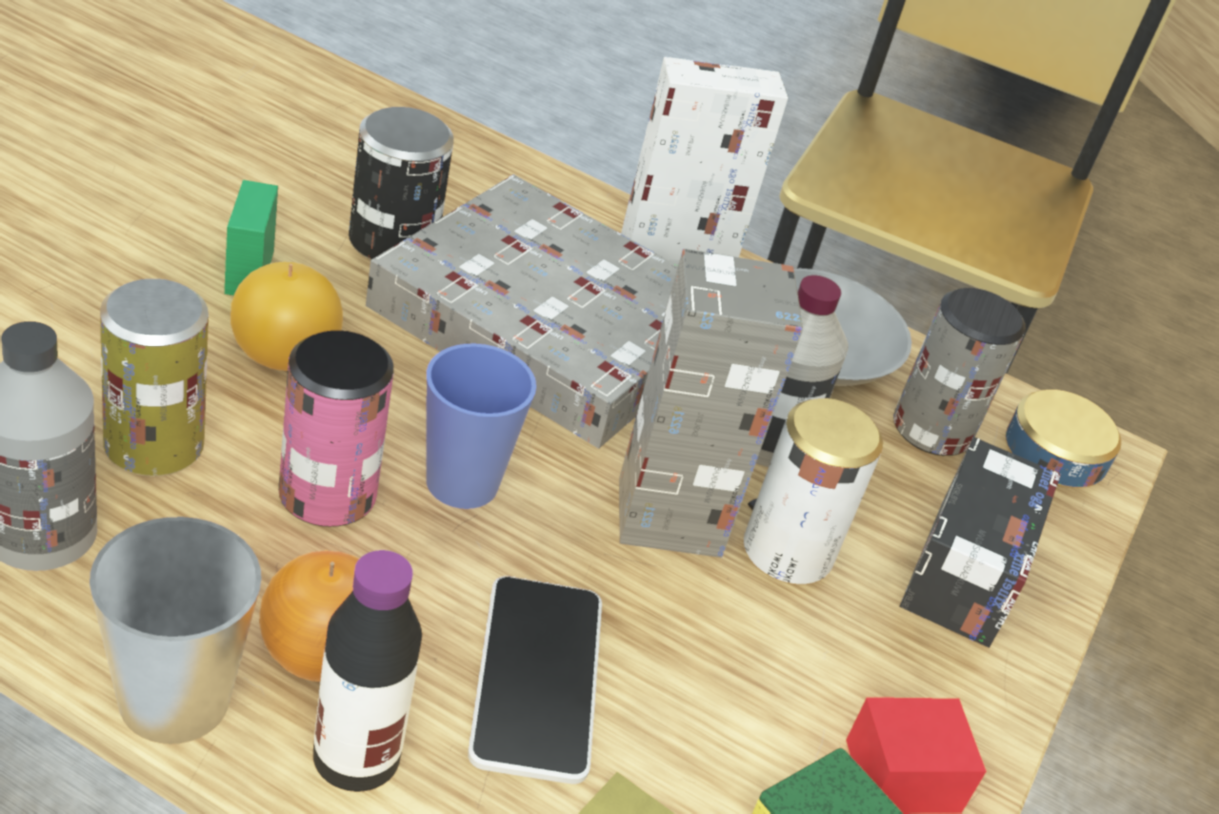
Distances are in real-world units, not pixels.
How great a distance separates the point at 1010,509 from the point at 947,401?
128 millimetres

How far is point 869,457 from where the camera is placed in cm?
100.4

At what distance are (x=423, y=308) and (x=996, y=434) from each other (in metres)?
0.47

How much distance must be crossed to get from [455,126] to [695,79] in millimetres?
321

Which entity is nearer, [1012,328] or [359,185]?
[1012,328]

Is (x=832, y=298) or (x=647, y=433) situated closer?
(x=647, y=433)

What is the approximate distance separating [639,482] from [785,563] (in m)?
0.12

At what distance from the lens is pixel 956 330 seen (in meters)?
1.14

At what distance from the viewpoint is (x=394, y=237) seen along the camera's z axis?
1.23 m

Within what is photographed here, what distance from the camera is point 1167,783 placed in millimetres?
2212

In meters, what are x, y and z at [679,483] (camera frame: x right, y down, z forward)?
(0.047, 0.051, 1.032)

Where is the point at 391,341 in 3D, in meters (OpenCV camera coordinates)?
(-0.167, -0.050, 1.185)

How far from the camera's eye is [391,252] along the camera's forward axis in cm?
119.3

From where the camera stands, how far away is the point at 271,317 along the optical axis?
108.5 cm

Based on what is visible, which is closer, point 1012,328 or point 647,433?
point 647,433

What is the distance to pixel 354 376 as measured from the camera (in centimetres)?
96.2

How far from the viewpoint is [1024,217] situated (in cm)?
241.0
